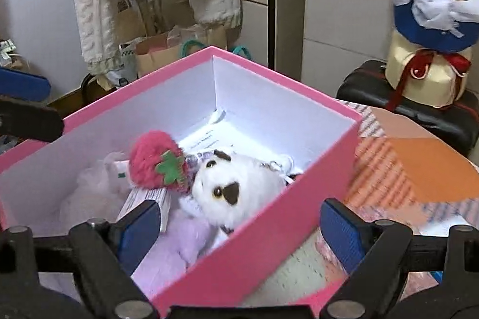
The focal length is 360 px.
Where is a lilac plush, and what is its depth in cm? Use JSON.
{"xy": [176, 243], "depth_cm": 29.4}
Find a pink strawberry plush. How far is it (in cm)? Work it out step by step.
Position in the image: (157, 164)
Edges: (129, 158), (187, 162)
Apparent span = √((187 − 129)² + (162 − 158)²) = 58 px
Physical span ≈ 5.4 cm
Depth = focal length × physical span ÷ apparent span = 360 × 5.4 ÷ 58 = 33.5 cm
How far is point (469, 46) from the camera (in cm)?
59.6
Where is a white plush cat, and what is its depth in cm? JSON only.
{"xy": [236, 188], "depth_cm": 29.7}
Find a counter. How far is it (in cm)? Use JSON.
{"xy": [427, 170], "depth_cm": 40.5}
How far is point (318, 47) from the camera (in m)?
1.052
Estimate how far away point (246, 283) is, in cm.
27.2
